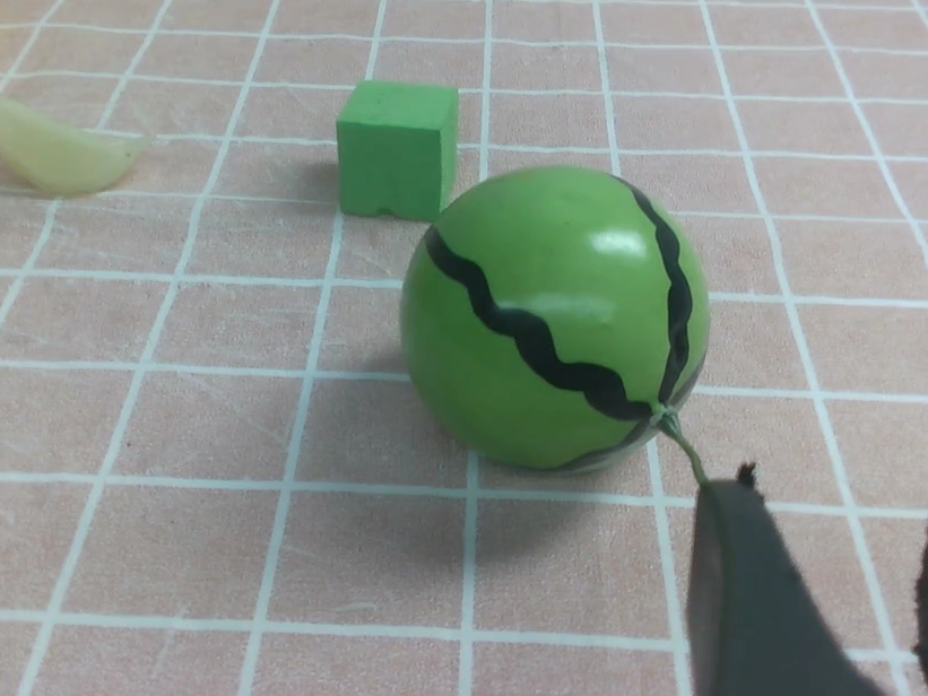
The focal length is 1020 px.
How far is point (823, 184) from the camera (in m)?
0.368
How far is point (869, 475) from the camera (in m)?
0.273
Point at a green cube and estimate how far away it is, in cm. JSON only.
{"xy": [397, 129], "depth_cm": 32.6}
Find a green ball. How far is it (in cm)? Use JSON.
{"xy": [557, 298], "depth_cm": 22.6}
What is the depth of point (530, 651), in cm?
23.4
